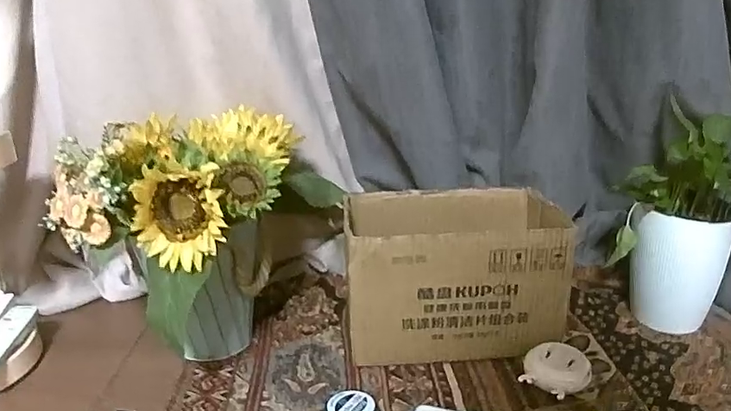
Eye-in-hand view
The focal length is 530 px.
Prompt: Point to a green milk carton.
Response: This photo doesn't show any green milk carton.

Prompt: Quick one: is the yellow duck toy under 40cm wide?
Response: The camera can't see the yellow duck toy from here.

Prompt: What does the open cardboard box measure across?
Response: Approximately 22.9cm.

